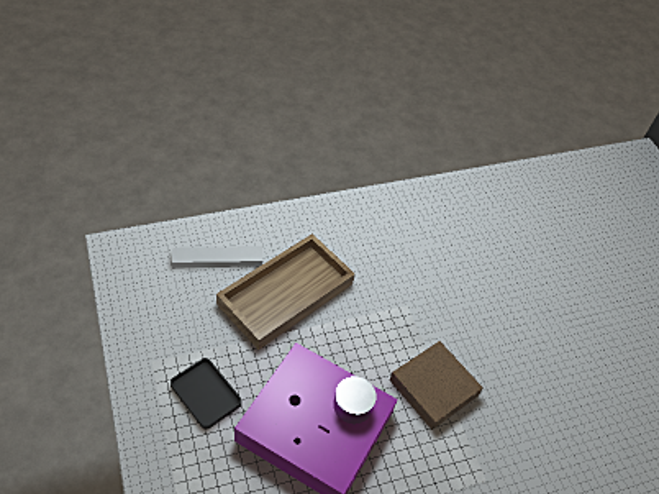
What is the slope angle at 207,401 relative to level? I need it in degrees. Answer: 0°.
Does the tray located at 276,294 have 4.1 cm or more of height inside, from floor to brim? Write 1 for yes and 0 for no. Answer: 0
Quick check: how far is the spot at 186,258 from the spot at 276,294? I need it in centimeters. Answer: 15.6 cm.
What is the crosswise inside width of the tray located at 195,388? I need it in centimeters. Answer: 6.1 cm.
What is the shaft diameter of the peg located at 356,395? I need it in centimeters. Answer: 5.4 cm.
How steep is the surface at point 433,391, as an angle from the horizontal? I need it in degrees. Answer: 0°.
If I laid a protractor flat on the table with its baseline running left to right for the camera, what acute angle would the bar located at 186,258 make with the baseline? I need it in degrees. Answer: 6°.
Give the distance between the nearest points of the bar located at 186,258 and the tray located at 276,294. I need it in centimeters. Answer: 1.4 cm.
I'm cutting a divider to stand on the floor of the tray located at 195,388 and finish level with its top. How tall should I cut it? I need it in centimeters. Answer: 0.9 cm.
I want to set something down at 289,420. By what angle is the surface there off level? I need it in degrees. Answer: 0°.
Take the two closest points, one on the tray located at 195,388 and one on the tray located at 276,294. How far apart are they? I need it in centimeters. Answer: 6.8 cm.
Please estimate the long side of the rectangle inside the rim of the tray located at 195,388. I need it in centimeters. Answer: 8.6 cm.
